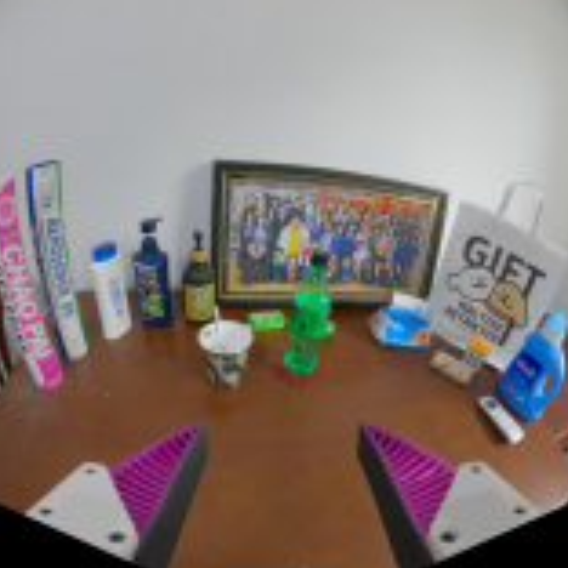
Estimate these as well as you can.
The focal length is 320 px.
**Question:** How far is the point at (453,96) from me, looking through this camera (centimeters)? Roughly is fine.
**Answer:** 69 centimeters.

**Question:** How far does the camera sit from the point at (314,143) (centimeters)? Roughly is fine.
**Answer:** 72 centimeters.

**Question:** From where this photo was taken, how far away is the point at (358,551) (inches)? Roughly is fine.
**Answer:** 12 inches.

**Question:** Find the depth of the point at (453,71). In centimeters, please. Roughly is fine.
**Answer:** 65 centimeters.

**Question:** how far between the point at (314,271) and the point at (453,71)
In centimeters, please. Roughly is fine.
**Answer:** 75 centimeters.

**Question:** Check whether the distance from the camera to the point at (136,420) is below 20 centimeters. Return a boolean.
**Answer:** False

